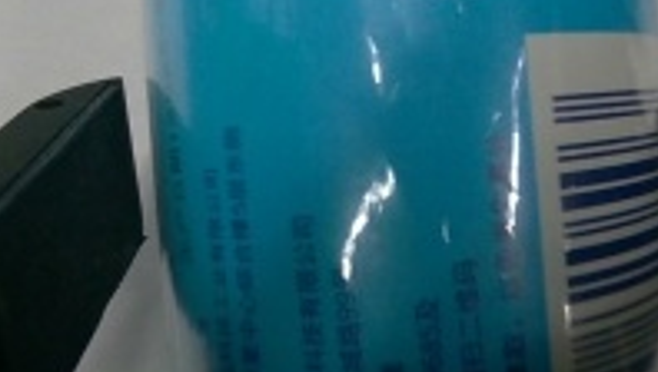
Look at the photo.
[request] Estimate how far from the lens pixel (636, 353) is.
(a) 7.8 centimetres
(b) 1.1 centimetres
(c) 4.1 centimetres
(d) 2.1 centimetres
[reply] a
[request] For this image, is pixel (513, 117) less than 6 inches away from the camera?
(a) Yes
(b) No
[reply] a
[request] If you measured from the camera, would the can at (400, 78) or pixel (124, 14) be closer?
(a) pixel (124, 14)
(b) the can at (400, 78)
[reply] b
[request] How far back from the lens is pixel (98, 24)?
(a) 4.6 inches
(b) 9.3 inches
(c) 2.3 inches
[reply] a
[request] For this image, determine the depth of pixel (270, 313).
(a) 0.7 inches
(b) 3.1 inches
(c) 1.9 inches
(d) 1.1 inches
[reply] b
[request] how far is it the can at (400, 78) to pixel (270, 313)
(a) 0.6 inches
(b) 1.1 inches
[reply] b
